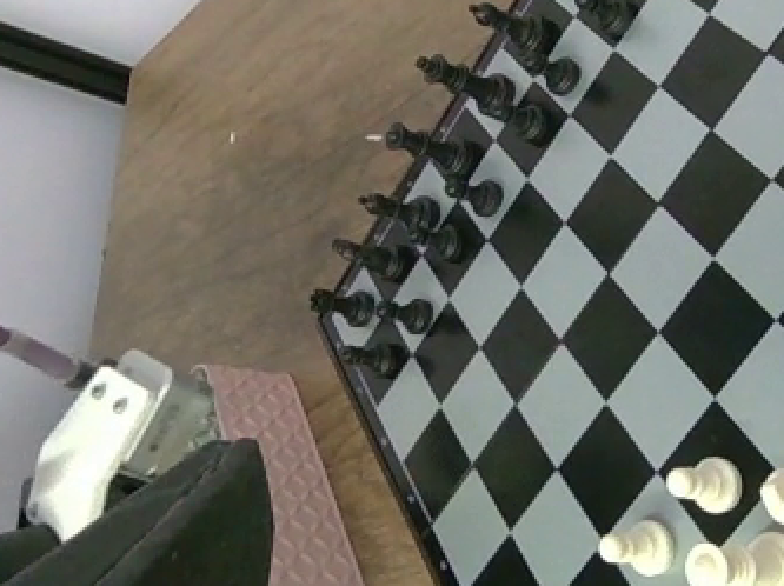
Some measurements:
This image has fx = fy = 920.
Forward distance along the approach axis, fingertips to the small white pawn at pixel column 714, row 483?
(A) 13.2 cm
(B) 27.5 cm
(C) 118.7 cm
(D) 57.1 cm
(A) 13.2 cm
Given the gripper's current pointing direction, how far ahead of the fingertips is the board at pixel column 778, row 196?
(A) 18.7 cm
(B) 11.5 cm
(A) 18.7 cm
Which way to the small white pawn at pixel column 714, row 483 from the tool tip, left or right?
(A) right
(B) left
(A) right
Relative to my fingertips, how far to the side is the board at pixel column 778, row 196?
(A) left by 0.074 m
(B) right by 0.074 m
(B) right by 0.074 m
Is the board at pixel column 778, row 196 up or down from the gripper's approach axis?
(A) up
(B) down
(B) down
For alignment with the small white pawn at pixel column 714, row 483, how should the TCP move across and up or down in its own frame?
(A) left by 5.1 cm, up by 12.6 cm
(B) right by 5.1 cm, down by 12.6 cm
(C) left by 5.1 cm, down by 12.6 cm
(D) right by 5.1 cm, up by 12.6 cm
(B) right by 5.1 cm, down by 12.6 cm
